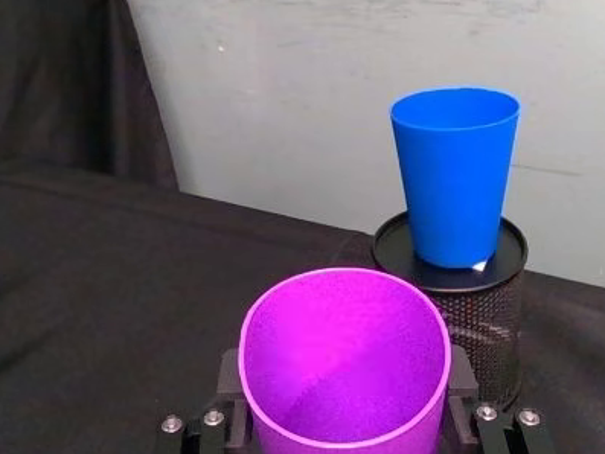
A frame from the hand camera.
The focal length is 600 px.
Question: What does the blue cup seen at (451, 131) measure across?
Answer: About 5.0 centimetres.

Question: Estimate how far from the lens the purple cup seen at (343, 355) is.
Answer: About 17.5 centimetres.

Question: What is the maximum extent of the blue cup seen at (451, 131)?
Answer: About 9.6 centimetres.

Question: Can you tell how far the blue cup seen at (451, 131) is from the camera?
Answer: About 27.3 centimetres.

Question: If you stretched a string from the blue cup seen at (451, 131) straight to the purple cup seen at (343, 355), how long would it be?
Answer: About 13.5 centimetres.

